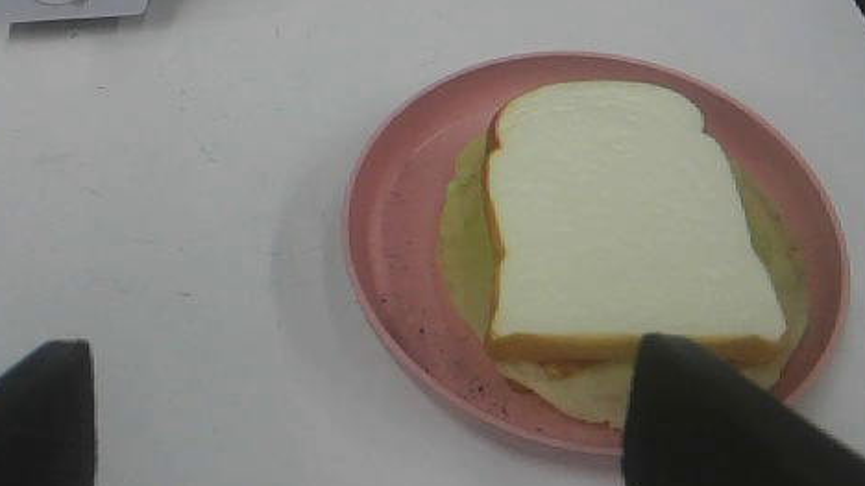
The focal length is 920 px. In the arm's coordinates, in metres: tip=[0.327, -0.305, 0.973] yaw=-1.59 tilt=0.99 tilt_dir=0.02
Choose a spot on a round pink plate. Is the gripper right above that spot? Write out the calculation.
Round pink plate: at (398, 222)
Where the gripper would land: below the image
Error right in the image: about 0.009 m
Error up in the image: about 0.186 m
Image right, in the arm's axes = (cos(yaw), sin(yaw)) = (cos(-1.59), sin(-1.59)) = (-0.019, -1.000)
Image up, in the arm's axes = (-sin(yaw), cos(yaw)) = (1.000, -0.019)
Move = error right * image right + error up * image up = 0.009 * (-0.019, -1.000) + 0.186 * (1.000, -0.019) = (0.186, -0.013) m
Target = tip + move = (0.327, -0.305) + (0.186, -0.013) = (0.513, -0.318) m
Length of the move = sqrt(0.186^2 + (-0.013)^2) = 0.186 m
Lined up (within 0.02 m)? 0.186 >= 0.02, so no
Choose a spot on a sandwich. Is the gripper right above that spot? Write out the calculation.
Sandwich: at (623, 222)
Where the gripper would land: below the image
Error right in the image: about 0.099 m
Error up in the image: about 0.153 m
Image right, in the arm's axes = (cos(yaw), sin(yaw)) = (cos(-1.59), sin(-1.59)) = (-0.019, -1.000)
Image up, in the arm's axes = (-sin(yaw), cos(yaw)) = (1.000, -0.019)
Move = error right * image right + error up * image up = 0.099 * (-0.019, -1.000) + 0.153 * (1.000, -0.019) = (0.151, -0.102) m
Target = tip + move = (0.327, -0.305) + (0.151, -0.102) = (0.478, -0.407) m
Length of the move = sqrt(0.151^2 + (-0.102)^2) = 0.182 m
Lined up (within 0.02 m)? 0.182 >= 0.02, so no
